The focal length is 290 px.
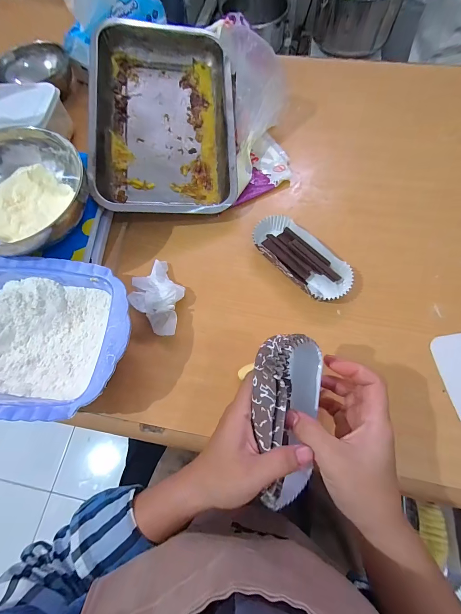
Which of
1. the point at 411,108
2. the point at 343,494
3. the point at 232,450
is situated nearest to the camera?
the point at 343,494

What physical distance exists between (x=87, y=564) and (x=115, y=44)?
663 mm

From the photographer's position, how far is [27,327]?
358mm

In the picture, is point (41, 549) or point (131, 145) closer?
point (41, 549)

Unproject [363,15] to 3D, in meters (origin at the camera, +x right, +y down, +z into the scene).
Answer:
(0.566, -1.245, 1.245)

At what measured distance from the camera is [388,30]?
1256mm

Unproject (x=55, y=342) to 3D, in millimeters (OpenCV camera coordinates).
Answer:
(-217, 44, 362)

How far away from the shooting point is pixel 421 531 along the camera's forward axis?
49.3cm

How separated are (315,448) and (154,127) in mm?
489

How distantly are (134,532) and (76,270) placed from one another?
10.94 inches

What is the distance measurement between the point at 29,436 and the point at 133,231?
1205 mm

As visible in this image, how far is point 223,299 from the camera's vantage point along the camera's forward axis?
15.73 inches

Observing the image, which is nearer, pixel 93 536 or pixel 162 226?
pixel 93 536

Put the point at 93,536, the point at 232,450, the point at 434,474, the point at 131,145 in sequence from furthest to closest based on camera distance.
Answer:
the point at 131,145 > the point at 434,474 > the point at 93,536 > the point at 232,450

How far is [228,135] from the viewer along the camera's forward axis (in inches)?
17.08

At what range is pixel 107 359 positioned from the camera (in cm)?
30.0

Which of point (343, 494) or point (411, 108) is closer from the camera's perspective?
point (343, 494)

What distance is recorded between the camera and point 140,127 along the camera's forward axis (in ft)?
1.484

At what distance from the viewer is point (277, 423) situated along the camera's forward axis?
236mm

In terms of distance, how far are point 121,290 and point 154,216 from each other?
0.541 ft

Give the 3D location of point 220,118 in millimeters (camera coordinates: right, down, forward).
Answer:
(-16, -298, 460)

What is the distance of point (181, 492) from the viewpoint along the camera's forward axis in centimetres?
25.2

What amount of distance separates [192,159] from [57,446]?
1.323 metres
